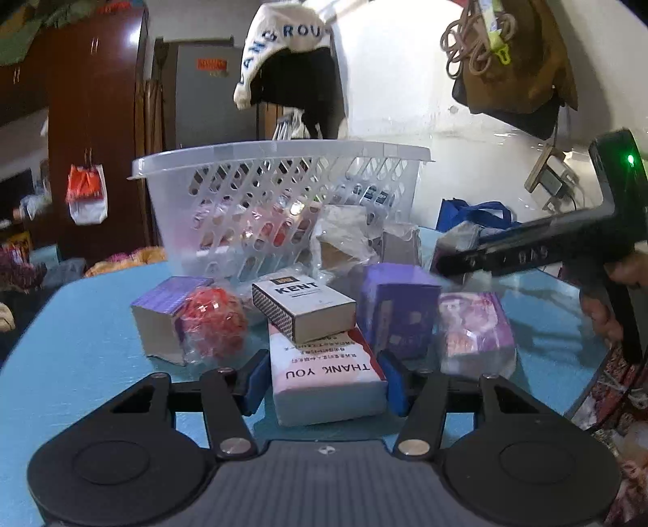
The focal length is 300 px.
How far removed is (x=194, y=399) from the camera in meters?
0.089

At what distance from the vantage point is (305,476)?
0.052 m

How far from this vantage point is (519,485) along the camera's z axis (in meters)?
0.041

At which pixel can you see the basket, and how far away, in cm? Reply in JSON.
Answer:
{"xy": [280, 162], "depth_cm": 21.8}

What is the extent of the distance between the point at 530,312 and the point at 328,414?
0.210m

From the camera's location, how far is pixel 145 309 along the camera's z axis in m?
0.154

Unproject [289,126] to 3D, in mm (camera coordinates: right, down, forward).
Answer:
(-204, -964, 1621)

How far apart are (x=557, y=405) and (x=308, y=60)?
1.554m

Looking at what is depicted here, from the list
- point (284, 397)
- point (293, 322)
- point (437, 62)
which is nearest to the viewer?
point (284, 397)

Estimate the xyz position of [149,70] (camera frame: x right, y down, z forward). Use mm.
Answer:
(-1578, -1971, 1857)

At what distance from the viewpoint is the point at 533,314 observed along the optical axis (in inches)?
8.69

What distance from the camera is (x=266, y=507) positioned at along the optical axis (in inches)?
1.71

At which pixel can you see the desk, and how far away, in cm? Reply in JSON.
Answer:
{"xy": [81, 324], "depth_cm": 20.8}

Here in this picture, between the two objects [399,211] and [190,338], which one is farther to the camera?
[399,211]

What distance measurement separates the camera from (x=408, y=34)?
77.3 cm

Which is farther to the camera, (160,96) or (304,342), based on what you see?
(160,96)

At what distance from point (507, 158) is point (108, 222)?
2.458 m

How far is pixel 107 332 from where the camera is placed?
0.656 feet

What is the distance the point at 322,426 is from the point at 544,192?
725 mm
